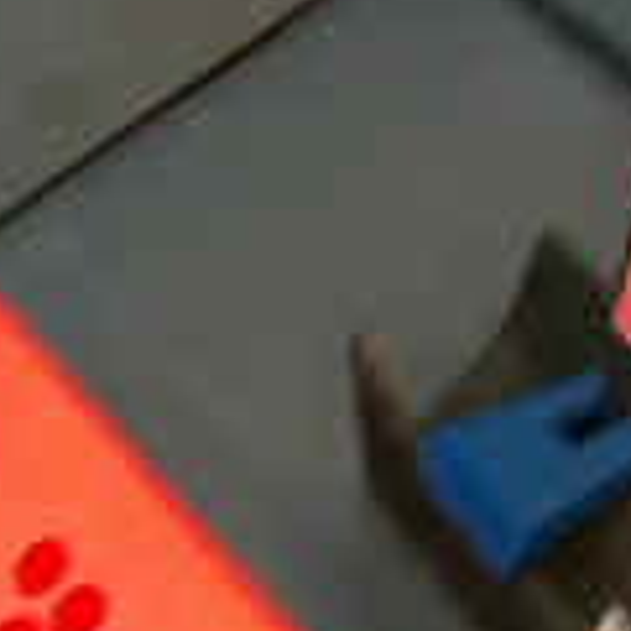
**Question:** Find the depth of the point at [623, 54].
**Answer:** Roughly 41.9 cm from the viewpoint.

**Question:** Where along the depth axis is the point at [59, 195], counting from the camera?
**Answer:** Depth: 43.4 cm.

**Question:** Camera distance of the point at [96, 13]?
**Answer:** 43.3 cm from the camera.

